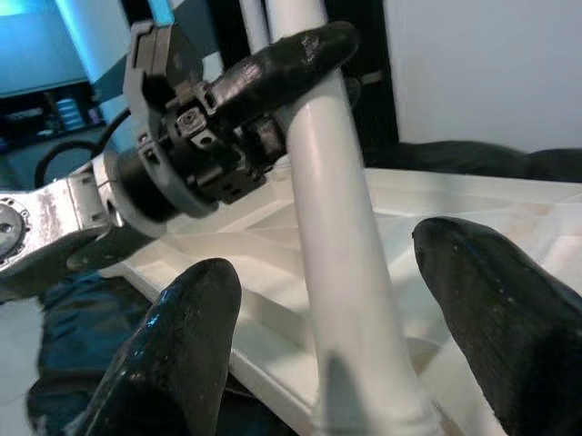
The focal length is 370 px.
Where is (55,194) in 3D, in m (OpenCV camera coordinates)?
(-0.123, -0.010, 0.190)

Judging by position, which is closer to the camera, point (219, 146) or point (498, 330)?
point (498, 330)

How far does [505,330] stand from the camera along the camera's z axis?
0.211 feet

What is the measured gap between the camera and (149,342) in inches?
2.52

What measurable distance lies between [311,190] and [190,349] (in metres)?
0.090

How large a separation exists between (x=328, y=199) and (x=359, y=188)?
0.046ft

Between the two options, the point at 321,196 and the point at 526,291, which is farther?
the point at 321,196

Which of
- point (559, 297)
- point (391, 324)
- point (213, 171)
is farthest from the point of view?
point (213, 171)

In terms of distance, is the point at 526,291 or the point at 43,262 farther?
the point at 43,262

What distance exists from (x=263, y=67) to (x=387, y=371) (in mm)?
118

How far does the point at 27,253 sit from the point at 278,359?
16.4cm

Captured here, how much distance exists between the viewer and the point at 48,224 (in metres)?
0.185

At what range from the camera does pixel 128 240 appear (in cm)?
19.5

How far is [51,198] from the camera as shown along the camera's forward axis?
0.624 ft

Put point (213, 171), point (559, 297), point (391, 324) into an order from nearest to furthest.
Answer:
point (559, 297), point (391, 324), point (213, 171)

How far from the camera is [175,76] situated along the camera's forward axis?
18.6cm

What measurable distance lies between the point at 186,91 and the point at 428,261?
12.8 cm

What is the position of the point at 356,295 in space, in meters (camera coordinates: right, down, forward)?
(0.023, 0.028, 0.128)

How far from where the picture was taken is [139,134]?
6.69 inches

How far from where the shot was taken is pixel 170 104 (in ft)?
0.556

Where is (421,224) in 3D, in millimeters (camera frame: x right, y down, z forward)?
(36, 3, 102)

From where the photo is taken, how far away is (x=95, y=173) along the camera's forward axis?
18.9 cm

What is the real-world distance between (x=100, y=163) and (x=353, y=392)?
161 mm
